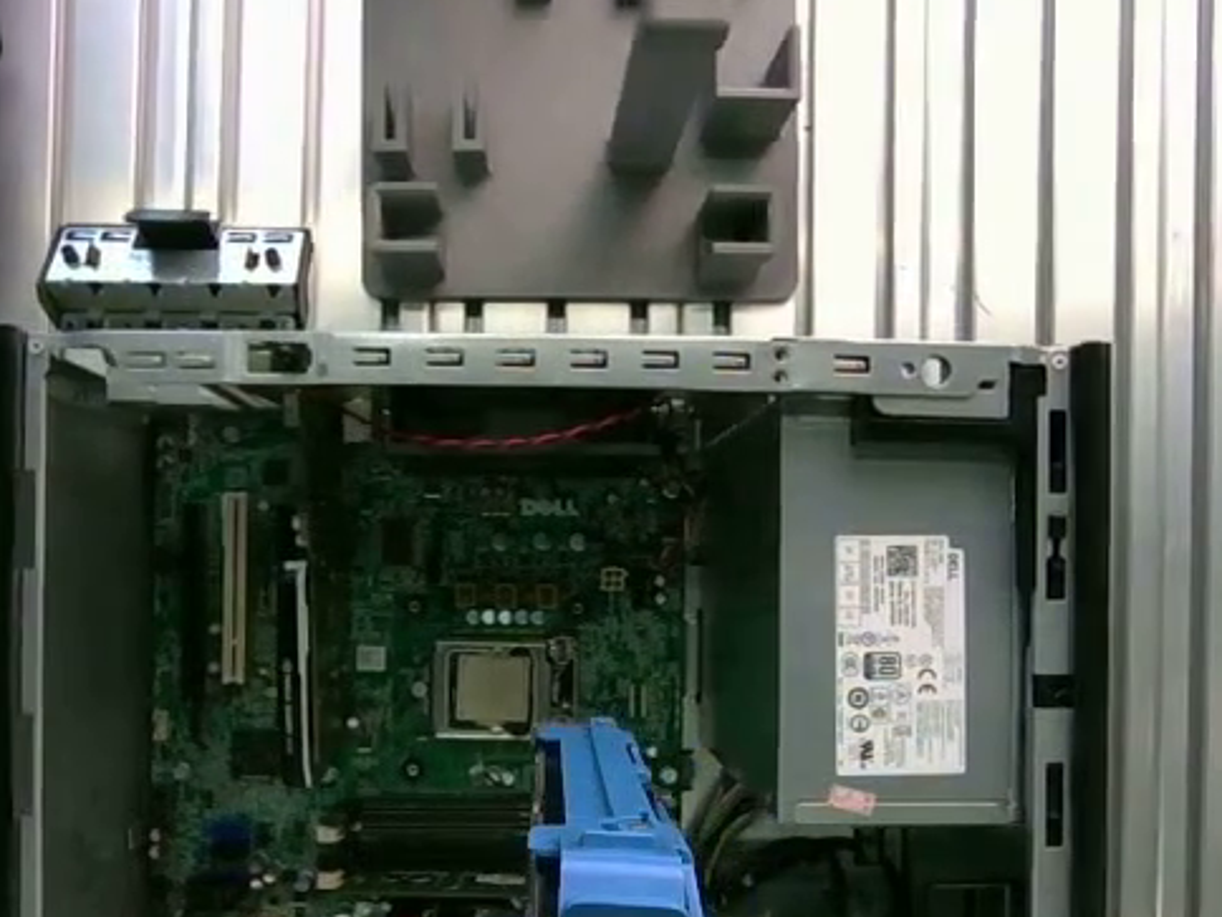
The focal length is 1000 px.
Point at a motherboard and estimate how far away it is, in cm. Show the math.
Position in the image: (379, 610)
Edge pixels: (154, 682), (687, 689)
Apparent size = √((687 − 154)² + (689 − 682)²) = 533 px
Physical size ≈ 24.5 cm
Distance = focal length × physical size ÷ apparent size = 1000 × 24.5 ÷ 533 = 46.0 cm
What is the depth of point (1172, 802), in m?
0.49
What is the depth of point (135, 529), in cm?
44.4
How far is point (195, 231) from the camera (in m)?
0.34
